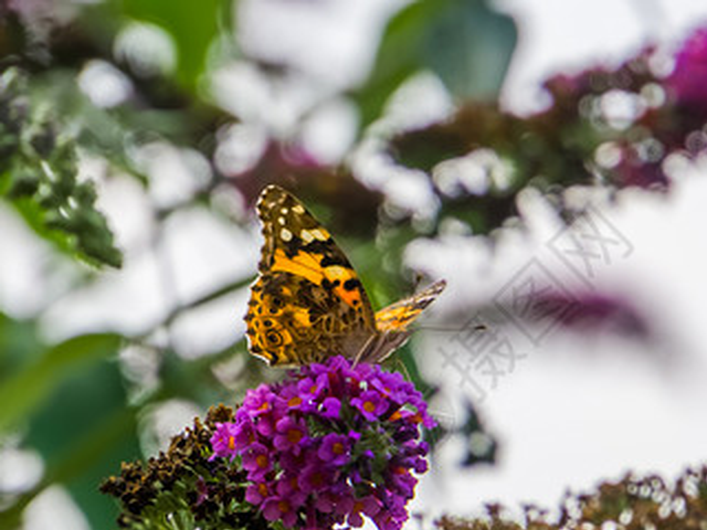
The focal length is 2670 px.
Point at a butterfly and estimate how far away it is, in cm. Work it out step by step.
Position in the image: (317, 294)
Opposite edges: (257, 215), (383, 358)
Size in pixels = sqrt((383 - 257)**2 + (358 - 215)**2) = 191 px
Physical size ~ 3.3 cm
Distance from the camera = focal length * physical size / size in pixels = 2670 * 3.3 / 191 = 46.1 cm
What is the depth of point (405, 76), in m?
0.70
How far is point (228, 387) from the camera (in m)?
0.57
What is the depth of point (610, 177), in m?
0.59
